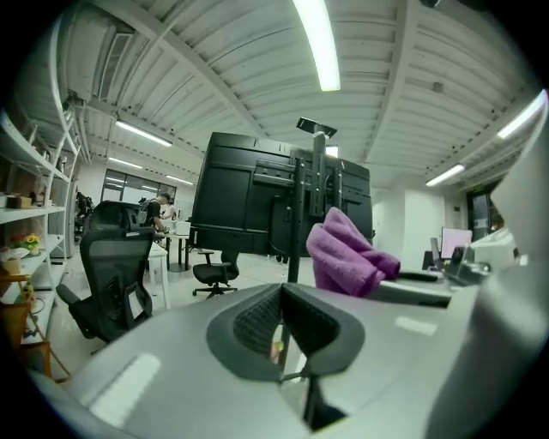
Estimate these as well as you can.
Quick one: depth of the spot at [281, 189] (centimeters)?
67.2
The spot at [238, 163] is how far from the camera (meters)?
0.663
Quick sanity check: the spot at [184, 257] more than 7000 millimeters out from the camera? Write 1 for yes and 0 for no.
0
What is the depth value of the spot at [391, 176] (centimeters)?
280.0
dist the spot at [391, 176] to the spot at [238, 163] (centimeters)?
412.0
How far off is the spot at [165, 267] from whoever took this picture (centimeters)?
103.1
